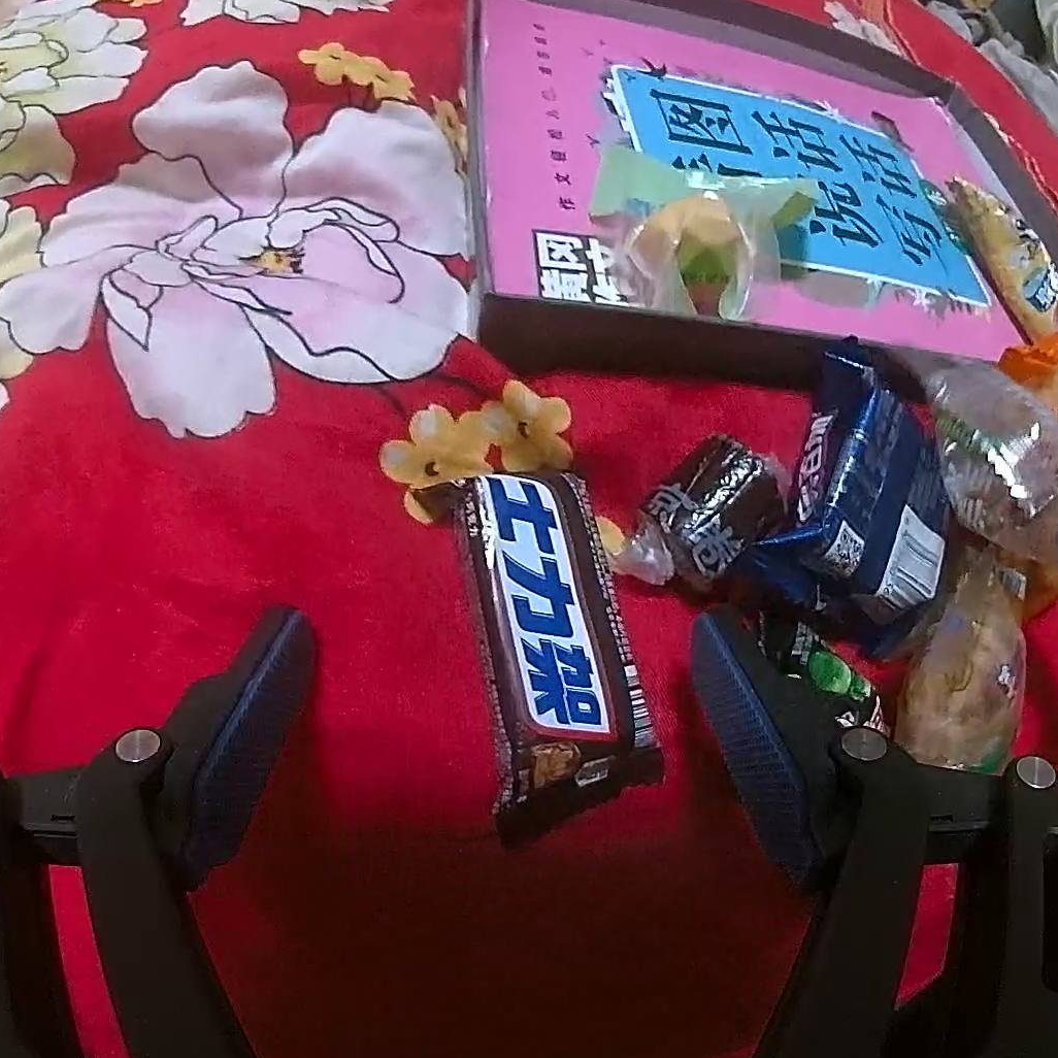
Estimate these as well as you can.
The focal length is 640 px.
To grasp the brown chocolate bar near (569,703), the gripper must open about 29 mm.
The estimated depth of the blue packet near (861,540) from the camera is 133 mm.
The camera is separated from the brown chocolate bar near (569,703) by 114 mm.
